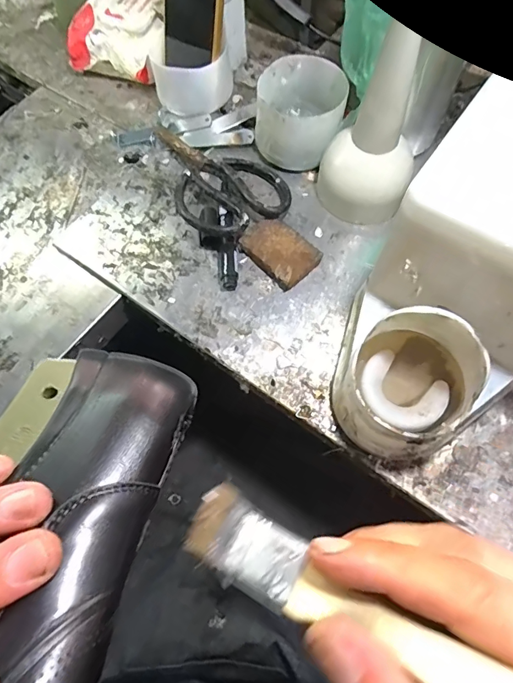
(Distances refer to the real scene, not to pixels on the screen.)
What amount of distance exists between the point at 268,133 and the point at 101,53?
251mm

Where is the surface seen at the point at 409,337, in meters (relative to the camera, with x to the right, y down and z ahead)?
(0.126, -0.003, 0.357)

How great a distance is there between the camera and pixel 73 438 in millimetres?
191

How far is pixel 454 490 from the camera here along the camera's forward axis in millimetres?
335

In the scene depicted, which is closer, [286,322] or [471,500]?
[471,500]

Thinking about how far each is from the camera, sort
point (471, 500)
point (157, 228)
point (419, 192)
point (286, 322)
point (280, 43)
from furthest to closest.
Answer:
point (280, 43) > point (157, 228) > point (286, 322) > point (471, 500) > point (419, 192)

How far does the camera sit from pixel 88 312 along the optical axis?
0.41 meters

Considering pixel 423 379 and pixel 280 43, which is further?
pixel 280 43

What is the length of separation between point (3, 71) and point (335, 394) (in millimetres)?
641

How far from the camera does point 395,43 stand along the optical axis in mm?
314

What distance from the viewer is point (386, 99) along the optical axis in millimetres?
344

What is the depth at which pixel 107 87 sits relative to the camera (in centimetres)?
54.0

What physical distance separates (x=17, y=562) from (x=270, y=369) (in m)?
0.26

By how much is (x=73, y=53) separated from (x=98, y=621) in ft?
1.98

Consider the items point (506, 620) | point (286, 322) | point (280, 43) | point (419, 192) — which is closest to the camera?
point (506, 620)

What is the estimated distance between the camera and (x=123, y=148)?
0.49 meters

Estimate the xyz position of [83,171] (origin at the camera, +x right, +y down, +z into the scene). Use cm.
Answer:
(-19.2, -18.9, 48.3)

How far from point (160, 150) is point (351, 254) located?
24.3 centimetres

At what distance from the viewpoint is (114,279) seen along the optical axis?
41.5 cm

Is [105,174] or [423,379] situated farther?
[105,174]

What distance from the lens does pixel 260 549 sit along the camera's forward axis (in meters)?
0.16

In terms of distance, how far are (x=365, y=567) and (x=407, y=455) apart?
0.21 m

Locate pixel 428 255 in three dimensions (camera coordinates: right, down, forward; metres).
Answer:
(0.112, -0.056, 0.283)
